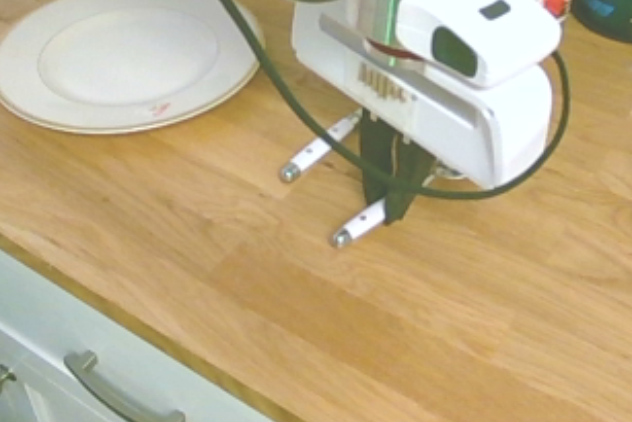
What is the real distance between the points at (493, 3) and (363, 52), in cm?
10.4
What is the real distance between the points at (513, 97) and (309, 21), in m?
0.170
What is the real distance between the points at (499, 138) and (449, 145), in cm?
4.7
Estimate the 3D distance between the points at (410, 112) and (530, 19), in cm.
10.1
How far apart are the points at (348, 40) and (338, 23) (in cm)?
1.3
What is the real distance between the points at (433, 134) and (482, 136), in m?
0.041
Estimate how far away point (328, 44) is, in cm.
55.6
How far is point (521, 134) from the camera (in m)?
0.458
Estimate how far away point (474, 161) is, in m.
0.488
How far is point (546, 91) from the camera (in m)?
0.463
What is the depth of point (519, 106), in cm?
45.0
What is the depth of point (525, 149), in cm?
46.8
